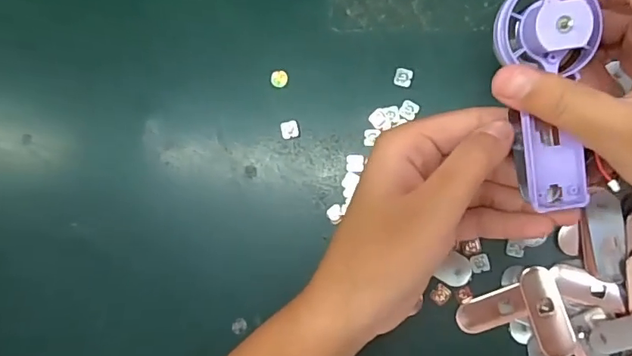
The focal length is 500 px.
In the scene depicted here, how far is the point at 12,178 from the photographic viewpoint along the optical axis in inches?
14.68

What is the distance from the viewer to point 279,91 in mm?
317

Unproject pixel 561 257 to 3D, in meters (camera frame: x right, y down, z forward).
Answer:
(0.136, 0.044, 0.261)

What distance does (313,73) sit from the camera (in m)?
0.311

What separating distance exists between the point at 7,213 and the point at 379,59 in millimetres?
279

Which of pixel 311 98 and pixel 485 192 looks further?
pixel 311 98

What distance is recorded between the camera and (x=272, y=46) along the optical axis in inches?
12.52

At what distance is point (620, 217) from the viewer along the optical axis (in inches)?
9.65

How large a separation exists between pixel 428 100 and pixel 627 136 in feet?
0.410

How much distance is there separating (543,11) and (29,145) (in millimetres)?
333

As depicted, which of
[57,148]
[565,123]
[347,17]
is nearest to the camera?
[565,123]

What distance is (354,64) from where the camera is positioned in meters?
0.304

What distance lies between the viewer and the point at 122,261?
0.383 metres

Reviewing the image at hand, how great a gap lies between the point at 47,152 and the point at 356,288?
0.258 metres

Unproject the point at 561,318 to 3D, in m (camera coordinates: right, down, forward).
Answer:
(0.134, 0.076, 0.254)

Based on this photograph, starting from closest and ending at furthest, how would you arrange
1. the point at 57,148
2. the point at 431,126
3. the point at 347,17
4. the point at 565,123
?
the point at 565,123, the point at 431,126, the point at 347,17, the point at 57,148

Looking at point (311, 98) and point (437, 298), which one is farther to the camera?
point (311, 98)

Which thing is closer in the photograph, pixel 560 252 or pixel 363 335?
pixel 363 335

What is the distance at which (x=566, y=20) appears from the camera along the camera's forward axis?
0.571ft

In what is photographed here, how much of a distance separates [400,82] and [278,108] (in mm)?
76

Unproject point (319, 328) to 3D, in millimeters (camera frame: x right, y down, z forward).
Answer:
(2, 65, 217)

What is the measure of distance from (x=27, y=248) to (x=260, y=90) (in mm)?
205

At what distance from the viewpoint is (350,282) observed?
0.213 metres
